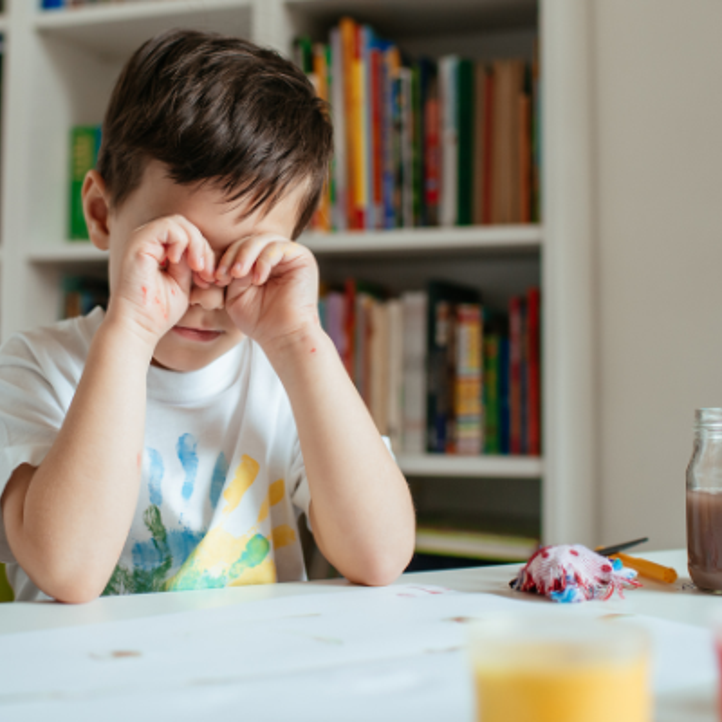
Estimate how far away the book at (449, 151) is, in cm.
156.2
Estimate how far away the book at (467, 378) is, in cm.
155.1
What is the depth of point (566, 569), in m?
0.660
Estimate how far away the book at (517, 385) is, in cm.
153.9
